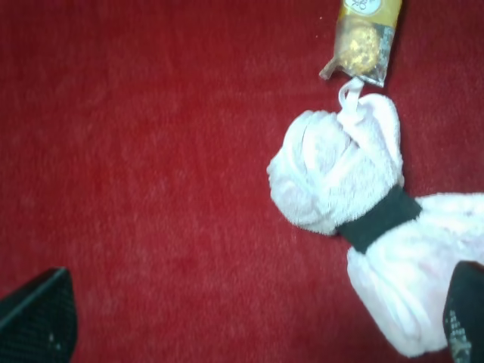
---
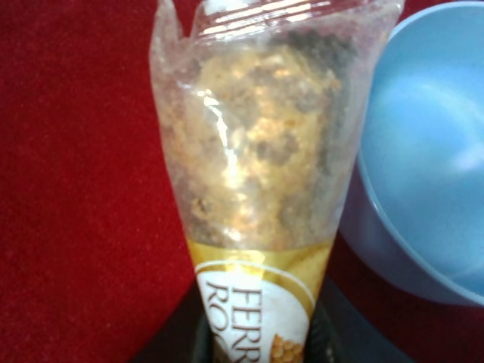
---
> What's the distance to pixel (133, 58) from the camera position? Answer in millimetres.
205
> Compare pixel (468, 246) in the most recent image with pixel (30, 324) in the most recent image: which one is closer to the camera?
pixel (30, 324) in the most recent image
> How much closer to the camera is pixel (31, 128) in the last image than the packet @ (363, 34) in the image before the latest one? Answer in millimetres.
167
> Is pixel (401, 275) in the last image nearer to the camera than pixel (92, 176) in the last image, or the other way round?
pixel (401, 275) in the last image
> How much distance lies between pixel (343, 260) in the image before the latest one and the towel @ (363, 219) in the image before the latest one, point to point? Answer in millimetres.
76
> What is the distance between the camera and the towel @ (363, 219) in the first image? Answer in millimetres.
307
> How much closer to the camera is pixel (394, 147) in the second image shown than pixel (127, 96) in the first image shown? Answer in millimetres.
175
